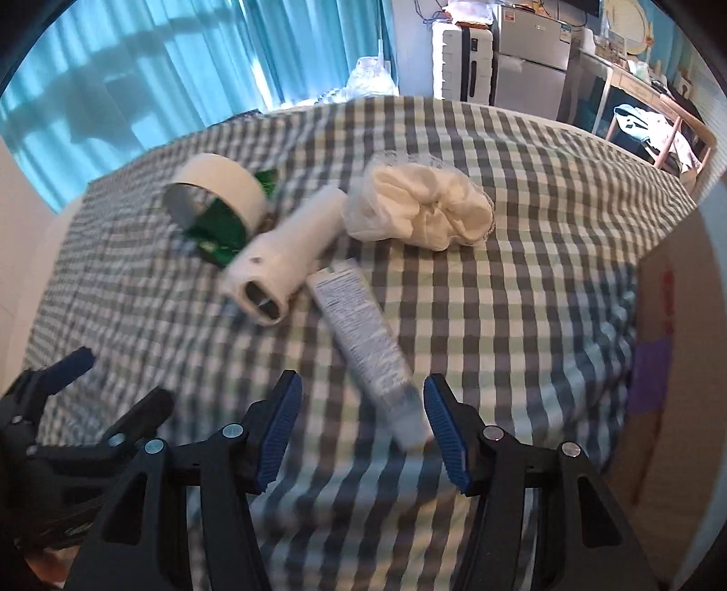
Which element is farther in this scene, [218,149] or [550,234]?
[218,149]

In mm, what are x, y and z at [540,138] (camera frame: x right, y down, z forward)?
(166, -156, 189)

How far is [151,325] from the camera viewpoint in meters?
0.188

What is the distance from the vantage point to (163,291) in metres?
0.202

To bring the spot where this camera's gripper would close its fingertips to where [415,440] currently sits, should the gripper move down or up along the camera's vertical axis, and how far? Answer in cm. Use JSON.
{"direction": "down", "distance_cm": 3.0}

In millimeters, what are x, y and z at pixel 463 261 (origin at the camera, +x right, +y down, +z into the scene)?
(63, -28, 169)

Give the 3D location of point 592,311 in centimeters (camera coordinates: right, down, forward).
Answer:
(15.2, 0.4, 14.1)

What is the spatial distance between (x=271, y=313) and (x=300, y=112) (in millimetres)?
235

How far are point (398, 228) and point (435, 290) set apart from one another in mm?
43

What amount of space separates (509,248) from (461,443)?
0.143 metres

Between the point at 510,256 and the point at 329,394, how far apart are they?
5.61 inches

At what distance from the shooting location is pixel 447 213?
155 mm

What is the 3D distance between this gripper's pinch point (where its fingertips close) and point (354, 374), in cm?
2.1

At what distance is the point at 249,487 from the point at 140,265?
0.896 feet

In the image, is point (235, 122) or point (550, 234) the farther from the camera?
point (235, 122)

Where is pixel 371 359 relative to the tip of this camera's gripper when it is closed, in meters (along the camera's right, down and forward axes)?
(0.003, -0.009, 0.010)

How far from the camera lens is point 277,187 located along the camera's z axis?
223 millimetres

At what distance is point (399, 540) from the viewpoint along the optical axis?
0.348 ft

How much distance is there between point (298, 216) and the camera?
0.168 metres

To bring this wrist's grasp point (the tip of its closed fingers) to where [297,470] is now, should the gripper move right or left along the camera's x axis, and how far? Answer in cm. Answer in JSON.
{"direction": "left", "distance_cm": 3.7}

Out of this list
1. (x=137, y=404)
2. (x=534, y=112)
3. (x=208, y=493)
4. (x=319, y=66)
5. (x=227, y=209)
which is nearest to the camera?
(x=208, y=493)

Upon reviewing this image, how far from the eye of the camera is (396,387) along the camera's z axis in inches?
5.17

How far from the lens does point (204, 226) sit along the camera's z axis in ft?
0.618

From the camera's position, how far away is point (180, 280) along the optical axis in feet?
0.664

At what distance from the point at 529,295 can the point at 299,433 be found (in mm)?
158

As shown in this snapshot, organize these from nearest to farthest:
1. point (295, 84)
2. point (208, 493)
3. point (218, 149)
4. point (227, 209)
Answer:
point (208, 493)
point (227, 209)
point (218, 149)
point (295, 84)
